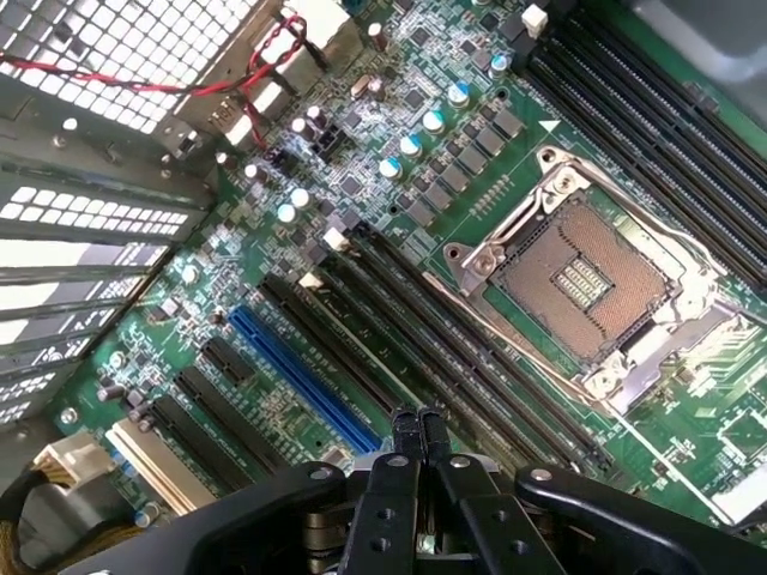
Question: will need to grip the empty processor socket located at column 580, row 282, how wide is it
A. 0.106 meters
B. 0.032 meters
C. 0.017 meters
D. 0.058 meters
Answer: D. 0.058 meters

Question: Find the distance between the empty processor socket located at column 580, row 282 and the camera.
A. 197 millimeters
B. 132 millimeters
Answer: A. 197 millimeters

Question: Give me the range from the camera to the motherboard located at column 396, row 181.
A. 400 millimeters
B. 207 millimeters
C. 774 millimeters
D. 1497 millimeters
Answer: B. 207 millimeters

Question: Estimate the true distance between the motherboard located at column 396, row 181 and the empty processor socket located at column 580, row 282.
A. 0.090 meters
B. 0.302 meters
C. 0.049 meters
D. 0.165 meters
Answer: A. 0.090 meters

